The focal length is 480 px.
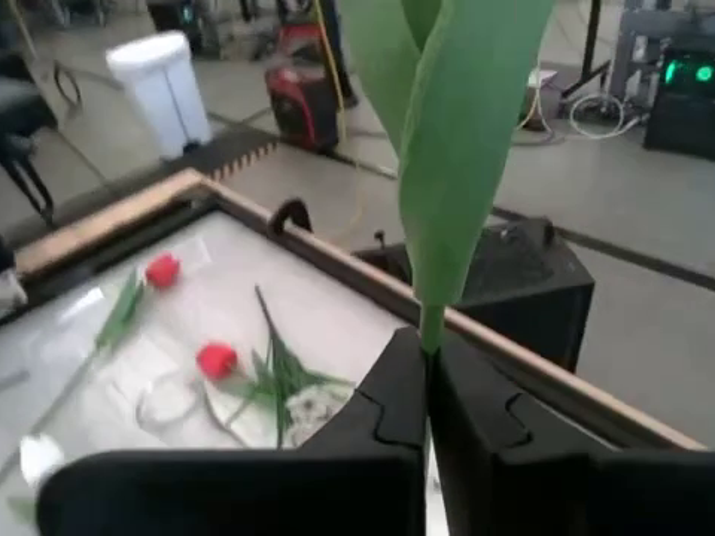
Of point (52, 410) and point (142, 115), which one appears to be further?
point (142, 115)

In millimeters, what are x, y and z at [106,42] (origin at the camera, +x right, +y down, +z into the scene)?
(-2321, -2093, 4554)

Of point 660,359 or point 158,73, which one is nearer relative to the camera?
point 660,359

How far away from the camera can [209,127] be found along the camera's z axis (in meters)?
3.366

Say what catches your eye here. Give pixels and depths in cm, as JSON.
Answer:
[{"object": "broad green leaf", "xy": [452, 134], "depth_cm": 7.9}]

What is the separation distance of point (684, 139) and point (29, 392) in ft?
9.292

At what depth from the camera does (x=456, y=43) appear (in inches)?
2.89

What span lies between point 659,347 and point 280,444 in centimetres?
150.6

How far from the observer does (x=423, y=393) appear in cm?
7.4

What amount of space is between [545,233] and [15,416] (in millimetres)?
1053

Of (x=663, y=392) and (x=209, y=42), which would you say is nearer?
(x=663, y=392)

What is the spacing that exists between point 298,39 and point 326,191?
1747 mm

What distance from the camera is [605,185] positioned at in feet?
7.409

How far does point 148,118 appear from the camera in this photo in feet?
9.796

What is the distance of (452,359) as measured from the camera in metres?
0.087

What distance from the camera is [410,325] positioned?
1.763ft

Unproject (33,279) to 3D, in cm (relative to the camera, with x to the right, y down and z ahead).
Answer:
(-45.9, 1.6, 70.1)

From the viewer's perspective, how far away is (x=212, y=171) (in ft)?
9.589
